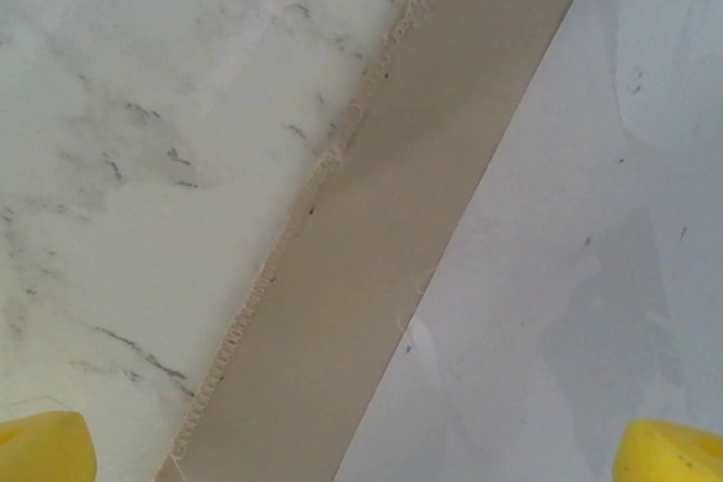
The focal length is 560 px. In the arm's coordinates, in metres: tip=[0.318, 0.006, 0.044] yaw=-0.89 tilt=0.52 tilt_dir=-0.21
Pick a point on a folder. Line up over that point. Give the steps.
Folder: pixel (323, 331)
Where the gripper would land: (295, 375)
Gap right in the image: about 0.007 m
Gap up in the image: about 0.010 m
Image right, in the arm's axes = (cos(yaw), sin(yaw)) = (cos(-0.89), sin(-0.89)) = (0.629, -0.777)
Image up, in the arm's axes = (-sin(yaw), cos(yaw)) = (0.777, 0.629)
Move = gap right * image right + gap up * image up = 0.007 * (0.629, -0.777) + 0.010 * (0.777, 0.629) = (0.012, 0.001) m
Goal = tip + move = (0.318, 0.006) + (0.012, 0.001) = (0.330, 0.007) m
Length of the move = sqrt(0.012^2 + 0.001^2) = 0.012 m
Lined up to begin with (within 0.02 m)? 0.012 < 0.02, so yes
